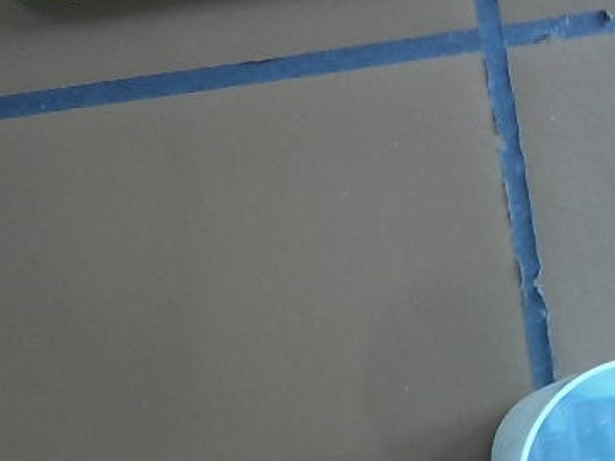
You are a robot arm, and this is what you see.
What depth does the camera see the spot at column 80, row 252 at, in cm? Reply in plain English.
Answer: Relative to the camera, the spot at column 80, row 252 sits at a depth of 32.3 centimetres.
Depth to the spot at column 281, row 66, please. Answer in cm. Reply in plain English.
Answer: The spot at column 281, row 66 is at a depth of 33.4 centimetres.
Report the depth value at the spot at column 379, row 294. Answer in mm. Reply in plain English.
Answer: Relative to the camera, the spot at column 379, row 294 sits at a depth of 317 millimetres.
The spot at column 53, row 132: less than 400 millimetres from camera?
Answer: yep
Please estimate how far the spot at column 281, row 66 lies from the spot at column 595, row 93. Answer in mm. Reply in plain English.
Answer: The spot at column 595, row 93 lies at a distance from the spot at column 281, row 66 of about 130 millimetres.
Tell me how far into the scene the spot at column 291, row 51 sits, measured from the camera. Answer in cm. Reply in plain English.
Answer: Looking through the camera, the spot at column 291, row 51 is about 33.5 centimetres away.
